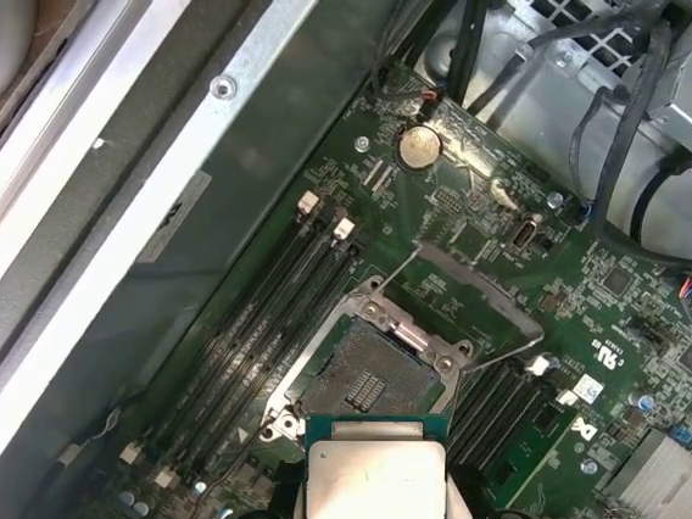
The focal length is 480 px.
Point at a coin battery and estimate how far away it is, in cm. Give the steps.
Location: (418, 146)
Edges: (398, 147), (440, 147)
Size in the image = 440 - 398 = 42 px
True size ≈ 2.0 cm
Depth = focal length · true size / size in the image = 480 · 2.0 / 42 = 22.9 cm
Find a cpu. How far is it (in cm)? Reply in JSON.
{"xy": [374, 500], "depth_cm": 14.4}
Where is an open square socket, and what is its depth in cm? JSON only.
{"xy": [369, 372], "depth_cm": 24.6}
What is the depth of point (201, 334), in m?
0.245
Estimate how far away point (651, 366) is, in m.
0.253
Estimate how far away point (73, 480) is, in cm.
22.7
